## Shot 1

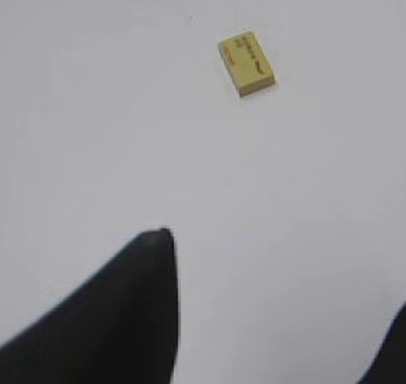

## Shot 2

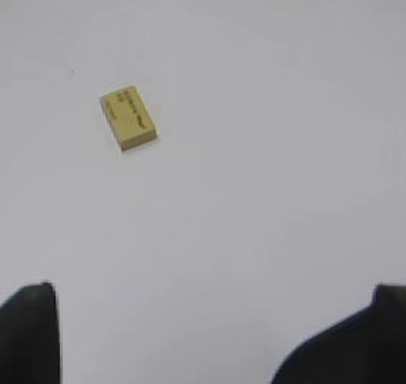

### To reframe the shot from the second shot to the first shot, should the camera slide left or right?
left

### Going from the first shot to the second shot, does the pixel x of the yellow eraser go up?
no

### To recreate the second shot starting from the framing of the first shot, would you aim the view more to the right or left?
right

